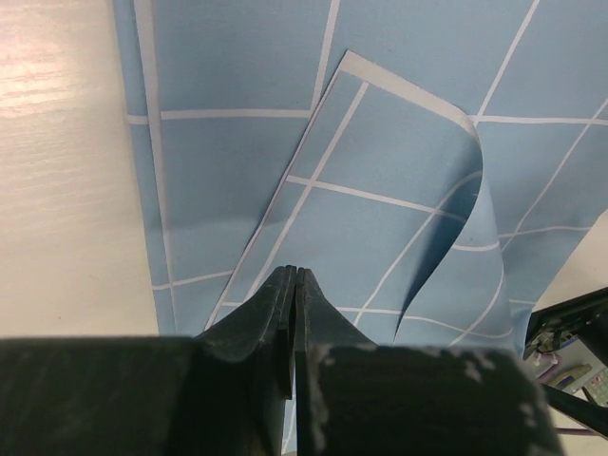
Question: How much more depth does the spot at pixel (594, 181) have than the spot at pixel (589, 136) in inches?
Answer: 1.3

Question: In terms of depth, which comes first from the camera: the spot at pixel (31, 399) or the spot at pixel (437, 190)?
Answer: spot at pixel (31, 399)

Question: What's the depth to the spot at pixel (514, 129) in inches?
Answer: 7.4

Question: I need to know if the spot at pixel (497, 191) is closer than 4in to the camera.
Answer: No.

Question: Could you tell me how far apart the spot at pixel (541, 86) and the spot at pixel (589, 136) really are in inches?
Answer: 2.5

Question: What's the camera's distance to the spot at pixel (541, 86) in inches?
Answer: 6.9

